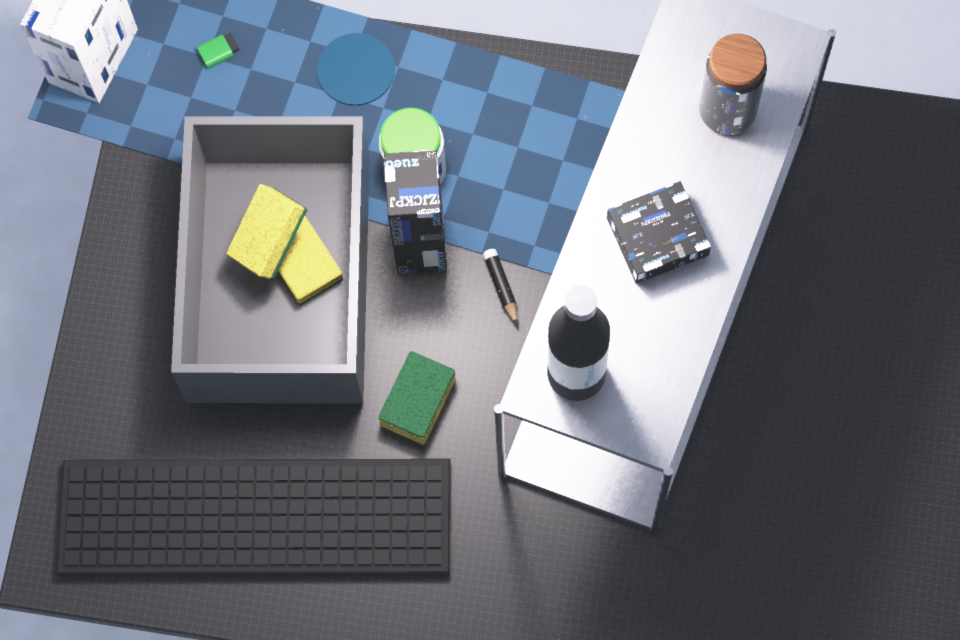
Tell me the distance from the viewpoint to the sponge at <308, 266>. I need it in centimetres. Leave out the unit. 265
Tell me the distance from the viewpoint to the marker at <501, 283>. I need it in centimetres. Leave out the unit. 265
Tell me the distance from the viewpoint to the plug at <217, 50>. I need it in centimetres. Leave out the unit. 275
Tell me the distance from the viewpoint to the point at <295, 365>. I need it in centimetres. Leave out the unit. 251
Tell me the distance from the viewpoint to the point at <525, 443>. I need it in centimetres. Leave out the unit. 260
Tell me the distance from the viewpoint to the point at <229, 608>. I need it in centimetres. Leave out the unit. 256
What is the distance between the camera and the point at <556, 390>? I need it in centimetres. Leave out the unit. 233
